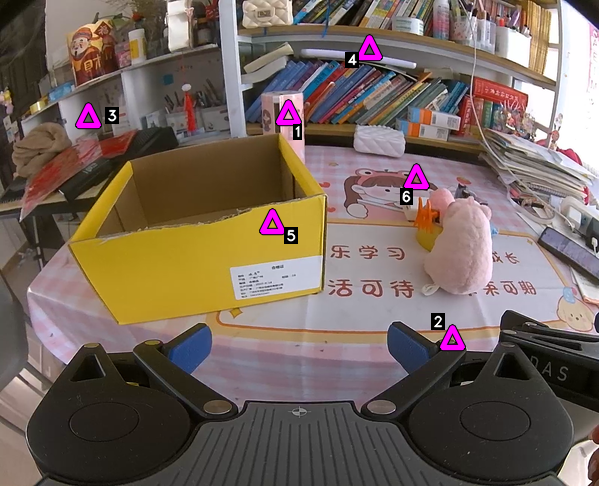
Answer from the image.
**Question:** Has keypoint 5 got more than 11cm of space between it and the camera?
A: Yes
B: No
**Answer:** A

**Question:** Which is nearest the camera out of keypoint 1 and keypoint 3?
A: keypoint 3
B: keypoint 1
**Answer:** B

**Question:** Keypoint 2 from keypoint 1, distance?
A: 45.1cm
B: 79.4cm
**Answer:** A

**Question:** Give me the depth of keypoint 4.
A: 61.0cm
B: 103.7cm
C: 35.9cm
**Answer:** A

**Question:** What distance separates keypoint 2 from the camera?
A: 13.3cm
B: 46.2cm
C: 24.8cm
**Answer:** C

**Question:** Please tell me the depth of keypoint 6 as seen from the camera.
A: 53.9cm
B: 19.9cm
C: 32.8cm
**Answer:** A

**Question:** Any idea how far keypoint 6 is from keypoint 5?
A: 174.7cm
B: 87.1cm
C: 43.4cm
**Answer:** C

